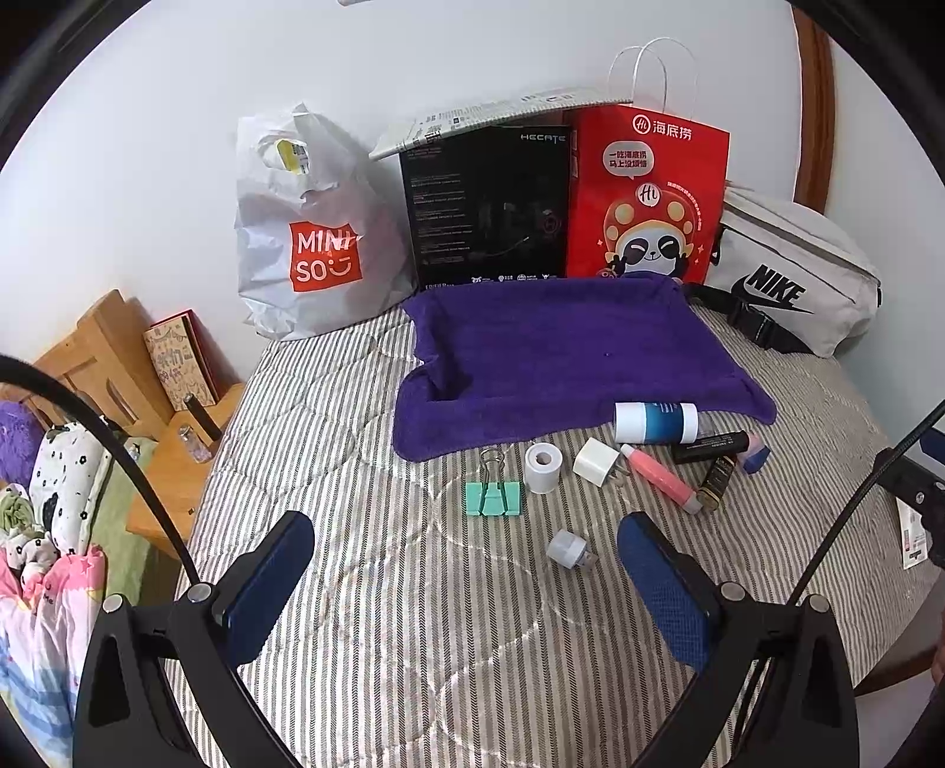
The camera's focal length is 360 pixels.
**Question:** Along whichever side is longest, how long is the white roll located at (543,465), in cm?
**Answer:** 4.1 cm

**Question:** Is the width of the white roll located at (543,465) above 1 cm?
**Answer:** yes

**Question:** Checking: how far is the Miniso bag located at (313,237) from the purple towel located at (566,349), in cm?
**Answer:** 31.5 cm

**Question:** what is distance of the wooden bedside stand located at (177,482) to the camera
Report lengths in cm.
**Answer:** 52.3 cm

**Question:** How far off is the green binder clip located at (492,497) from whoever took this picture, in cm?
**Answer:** 27.6 cm

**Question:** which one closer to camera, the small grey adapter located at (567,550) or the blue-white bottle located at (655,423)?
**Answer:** the small grey adapter

